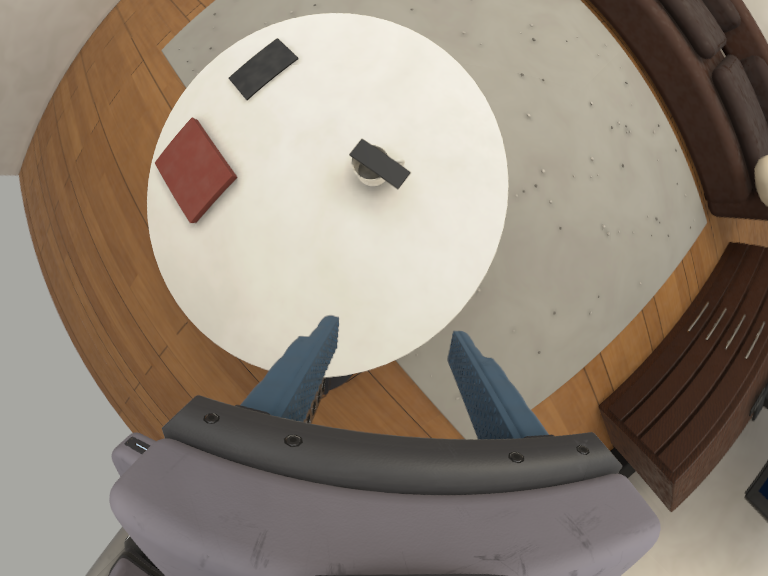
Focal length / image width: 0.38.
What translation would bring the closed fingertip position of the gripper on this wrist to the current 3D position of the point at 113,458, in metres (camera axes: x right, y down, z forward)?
(-0.513, 0.282, 0.103)

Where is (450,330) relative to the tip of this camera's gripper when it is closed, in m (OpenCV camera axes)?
(0.288, 0.152, 1.062)

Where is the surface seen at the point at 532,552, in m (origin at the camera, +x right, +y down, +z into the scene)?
(0.028, 0.050, 0.034)

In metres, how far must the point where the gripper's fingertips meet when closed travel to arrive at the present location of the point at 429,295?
0.590

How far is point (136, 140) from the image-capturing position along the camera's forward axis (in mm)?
1123

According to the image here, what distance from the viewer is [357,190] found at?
0.733m

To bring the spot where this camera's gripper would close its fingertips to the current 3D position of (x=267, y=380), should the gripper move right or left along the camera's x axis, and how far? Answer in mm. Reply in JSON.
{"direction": "left", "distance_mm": 55}

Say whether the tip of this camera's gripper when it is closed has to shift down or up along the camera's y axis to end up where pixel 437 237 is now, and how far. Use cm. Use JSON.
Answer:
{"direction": "up", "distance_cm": 17.0}

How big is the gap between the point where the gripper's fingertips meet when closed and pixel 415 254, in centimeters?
57.7

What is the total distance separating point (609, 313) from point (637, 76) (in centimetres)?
148.6

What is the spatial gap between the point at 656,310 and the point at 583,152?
1.088 meters

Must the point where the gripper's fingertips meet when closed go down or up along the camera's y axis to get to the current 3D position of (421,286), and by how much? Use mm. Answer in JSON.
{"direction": "up", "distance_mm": 41}

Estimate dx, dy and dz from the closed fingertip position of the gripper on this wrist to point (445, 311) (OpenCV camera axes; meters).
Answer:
(0.162, 0.028, 0.586)

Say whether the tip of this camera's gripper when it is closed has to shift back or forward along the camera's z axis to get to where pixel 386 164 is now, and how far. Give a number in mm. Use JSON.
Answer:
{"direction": "forward", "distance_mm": 412}

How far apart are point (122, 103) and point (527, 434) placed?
2357 mm

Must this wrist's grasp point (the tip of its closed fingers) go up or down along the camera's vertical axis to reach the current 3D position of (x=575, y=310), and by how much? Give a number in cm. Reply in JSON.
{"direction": "down", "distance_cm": 7.5}

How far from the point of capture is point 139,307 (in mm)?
1321

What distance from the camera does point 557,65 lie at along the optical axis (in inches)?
38.95

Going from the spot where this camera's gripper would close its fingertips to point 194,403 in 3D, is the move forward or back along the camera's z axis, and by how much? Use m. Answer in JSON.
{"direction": "back", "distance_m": 0.137}

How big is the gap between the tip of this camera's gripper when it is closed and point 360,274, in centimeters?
58.1
